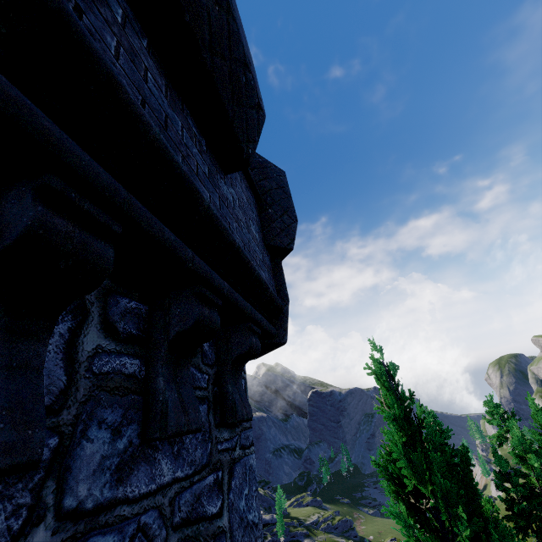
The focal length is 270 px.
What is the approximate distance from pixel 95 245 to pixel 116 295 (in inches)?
24.6

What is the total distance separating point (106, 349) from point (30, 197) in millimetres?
825

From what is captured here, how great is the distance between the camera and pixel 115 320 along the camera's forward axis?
1479 millimetres

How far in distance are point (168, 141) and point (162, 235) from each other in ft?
1.97

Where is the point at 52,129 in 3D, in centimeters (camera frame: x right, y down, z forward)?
(-69, -45, 86)

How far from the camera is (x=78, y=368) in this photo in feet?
3.93

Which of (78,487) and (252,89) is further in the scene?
(252,89)

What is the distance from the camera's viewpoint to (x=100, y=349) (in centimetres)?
134

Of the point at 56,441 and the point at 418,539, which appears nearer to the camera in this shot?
the point at 56,441

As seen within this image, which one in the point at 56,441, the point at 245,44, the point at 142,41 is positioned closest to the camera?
the point at 56,441

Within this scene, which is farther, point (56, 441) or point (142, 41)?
point (142, 41)

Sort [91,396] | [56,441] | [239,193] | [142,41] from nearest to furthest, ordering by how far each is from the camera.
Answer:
[56,441], [91,396], [142,41], [239,193]

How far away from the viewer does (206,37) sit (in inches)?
69.8

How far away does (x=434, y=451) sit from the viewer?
5.33 m

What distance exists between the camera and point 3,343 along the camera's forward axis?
2.78 ft

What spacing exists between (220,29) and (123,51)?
0.96m

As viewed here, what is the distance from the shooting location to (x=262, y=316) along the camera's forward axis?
9.95 feet

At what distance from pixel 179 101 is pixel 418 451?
6.91 metres

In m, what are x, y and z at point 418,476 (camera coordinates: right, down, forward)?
(2.92, 4.06, 5.36)

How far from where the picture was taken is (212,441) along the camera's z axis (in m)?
2.13

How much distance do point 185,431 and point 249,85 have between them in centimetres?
272

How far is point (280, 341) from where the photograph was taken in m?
3.51

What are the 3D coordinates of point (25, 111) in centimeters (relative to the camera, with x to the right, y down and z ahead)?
(-71, -46, 79)
